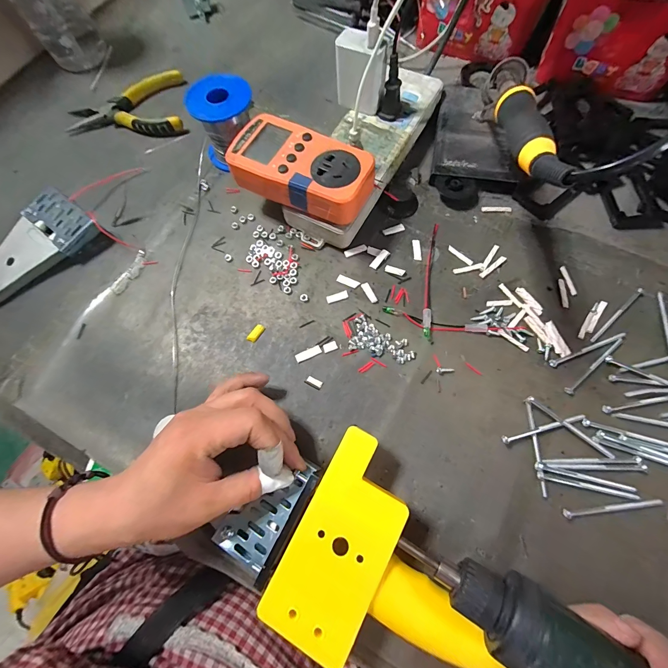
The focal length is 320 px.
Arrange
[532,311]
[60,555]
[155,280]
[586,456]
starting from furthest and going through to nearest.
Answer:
[155,280]
[532,311]
[586,456]
[60,555]

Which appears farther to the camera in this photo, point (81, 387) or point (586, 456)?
point (81, 387)

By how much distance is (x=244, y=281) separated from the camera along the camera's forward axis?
0.319 m

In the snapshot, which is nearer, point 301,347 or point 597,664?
point 597,664

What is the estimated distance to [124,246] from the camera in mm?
348

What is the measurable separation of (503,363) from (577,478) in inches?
3.81

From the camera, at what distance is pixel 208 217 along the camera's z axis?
351 millimetres

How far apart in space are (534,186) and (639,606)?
14.33 inches

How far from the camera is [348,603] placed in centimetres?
19.4

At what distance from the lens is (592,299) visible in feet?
0.966

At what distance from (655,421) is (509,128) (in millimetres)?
333

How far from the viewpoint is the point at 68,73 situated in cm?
49.3

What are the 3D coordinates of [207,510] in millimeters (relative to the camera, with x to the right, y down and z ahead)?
(-78, 108, 197)

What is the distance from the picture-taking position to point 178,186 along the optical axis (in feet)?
1.210

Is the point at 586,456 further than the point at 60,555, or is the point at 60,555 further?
the point at 586,456

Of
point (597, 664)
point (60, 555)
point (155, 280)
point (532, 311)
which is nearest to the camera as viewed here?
point (597, 664)

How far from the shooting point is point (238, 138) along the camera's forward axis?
0.298 metres

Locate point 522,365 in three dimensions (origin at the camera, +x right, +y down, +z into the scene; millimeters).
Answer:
(162, 27, 276)

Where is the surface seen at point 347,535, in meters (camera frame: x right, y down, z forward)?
(0.009, 0.128, 0.204)

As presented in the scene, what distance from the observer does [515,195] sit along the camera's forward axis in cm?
34.0

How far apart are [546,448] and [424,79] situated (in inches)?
16.03

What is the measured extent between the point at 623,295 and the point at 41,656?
515mm

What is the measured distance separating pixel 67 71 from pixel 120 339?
0.494 metres
